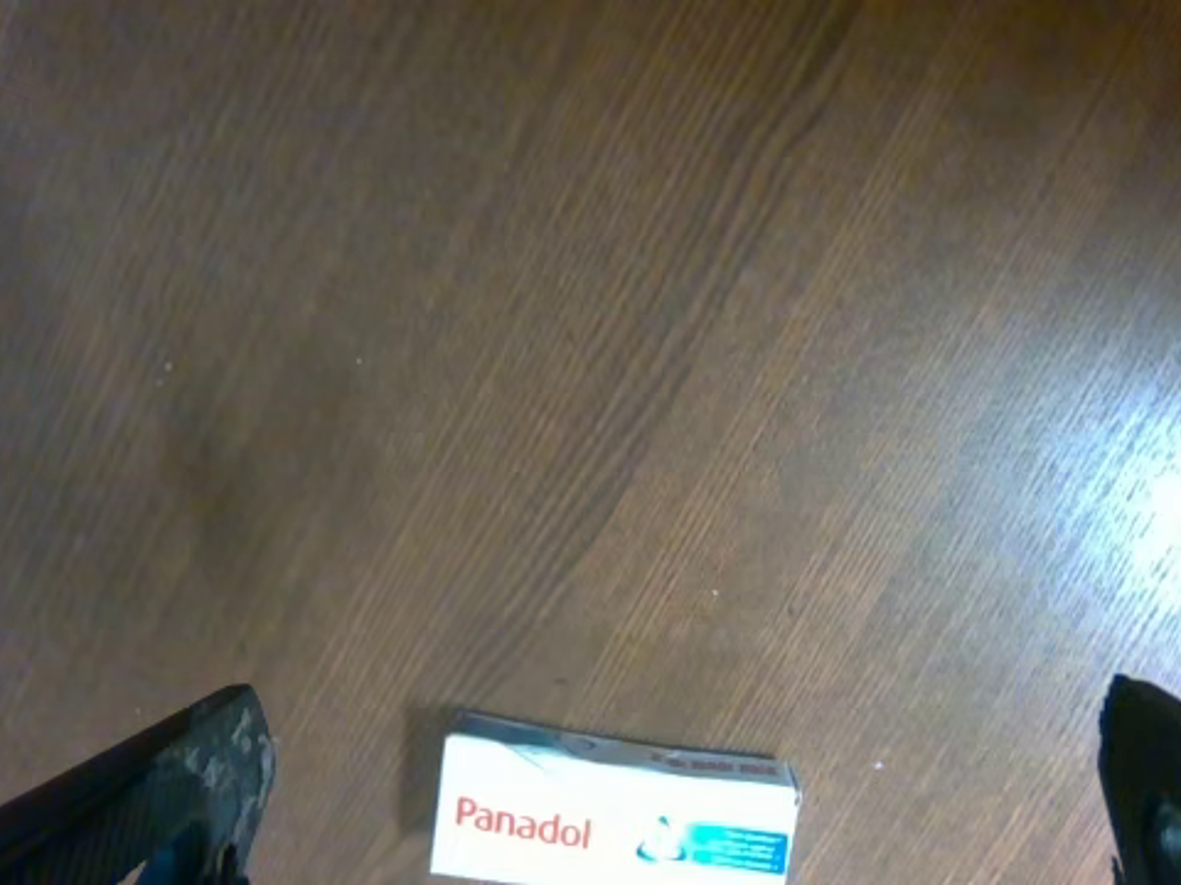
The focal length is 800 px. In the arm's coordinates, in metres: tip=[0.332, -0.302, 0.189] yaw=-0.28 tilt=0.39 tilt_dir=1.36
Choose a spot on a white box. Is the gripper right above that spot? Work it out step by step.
White box: pixel (572, 807)
Where the gripper would land: (674, 515)
Offset right in the image ≈ -0.034 m
Offset up in the image ≈ -0.095 m
Image right, in the arm's axes = (cos(yaw), sin(yaw)) = (cos(-0.28), sin(-0.28)) = (0.961, -0.276)
Image up, in the arm's axes = (-sin(yaw), cos(yaw)) = (0.276, 0.961)
Move = offset right · image right + offset up · image up = -0.034 · (0.961, -0.276) + (-0.095) · (0.276, 0.961) = (-0.059, -0.082) m
Target = tip + move = (0.332, -0.302) + (-0.059, -0.082) = (0.273, -0.384) m
Distance to move = √((-0.059)² + (-0.082)²) = 0.101 m
Lined up (within 0.02 m)? 0.101 ≥ 0.02, so no
